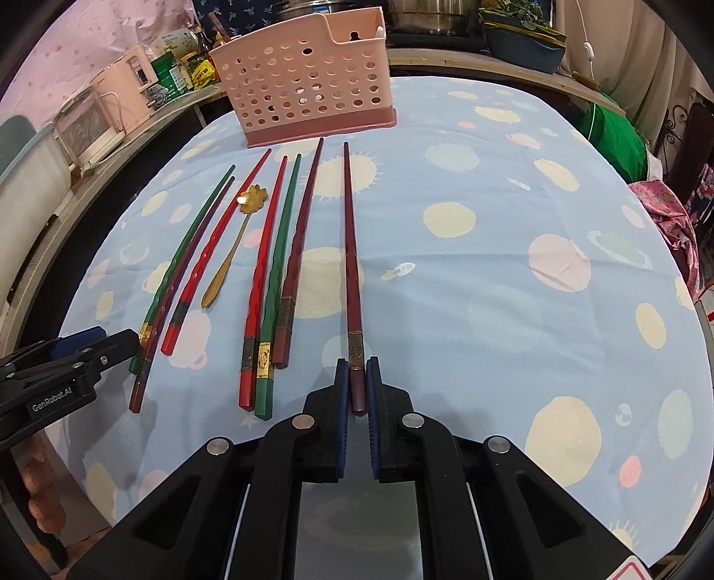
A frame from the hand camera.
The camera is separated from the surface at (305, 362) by 13.5 cm.
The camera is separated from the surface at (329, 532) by 8.8 cm.
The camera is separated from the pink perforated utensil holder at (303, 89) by 22.1 cm.
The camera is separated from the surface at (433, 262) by 15.3 cm.
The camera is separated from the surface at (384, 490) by 9.7 cm.
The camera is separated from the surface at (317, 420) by 7.3 cm.
